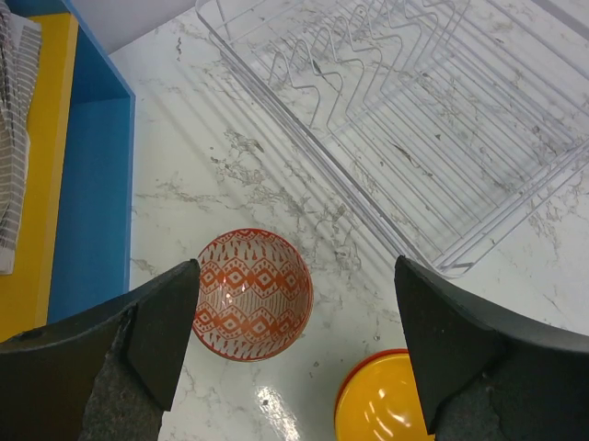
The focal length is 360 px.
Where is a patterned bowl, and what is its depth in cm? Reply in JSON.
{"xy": [254, 305], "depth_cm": 36.8}
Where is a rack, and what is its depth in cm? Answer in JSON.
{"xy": [436, 110], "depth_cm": 47.6}
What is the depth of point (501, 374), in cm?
7.0
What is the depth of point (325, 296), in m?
0.400
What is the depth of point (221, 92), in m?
0.497
